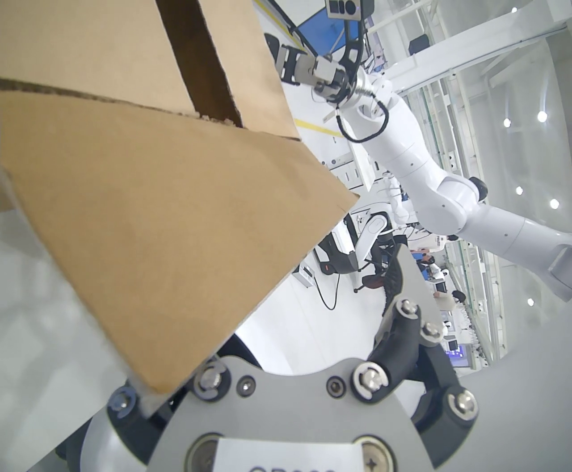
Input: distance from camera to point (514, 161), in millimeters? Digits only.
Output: 4698
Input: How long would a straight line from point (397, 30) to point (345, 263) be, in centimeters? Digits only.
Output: 593.6
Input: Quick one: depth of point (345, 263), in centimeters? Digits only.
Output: 195.1
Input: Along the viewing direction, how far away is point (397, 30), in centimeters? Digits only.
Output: 452.8
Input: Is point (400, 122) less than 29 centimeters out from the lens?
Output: No
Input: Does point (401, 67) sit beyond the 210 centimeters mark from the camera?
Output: Yes
